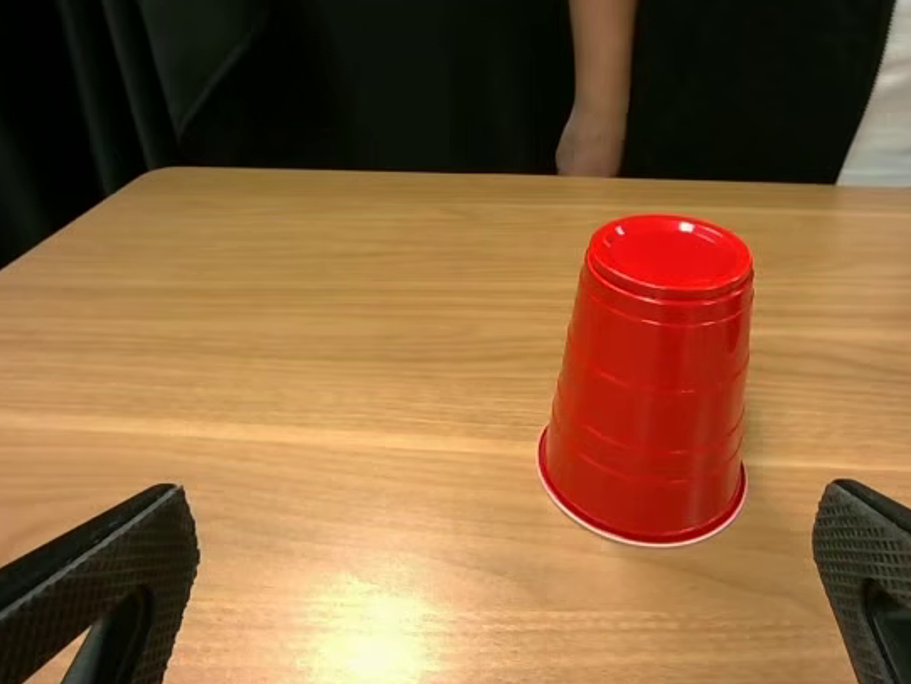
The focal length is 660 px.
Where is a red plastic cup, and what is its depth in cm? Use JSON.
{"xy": [645, 435], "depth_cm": 25.1}
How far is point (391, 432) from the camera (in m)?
0.33
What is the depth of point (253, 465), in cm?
30.9
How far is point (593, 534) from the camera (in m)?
0.28
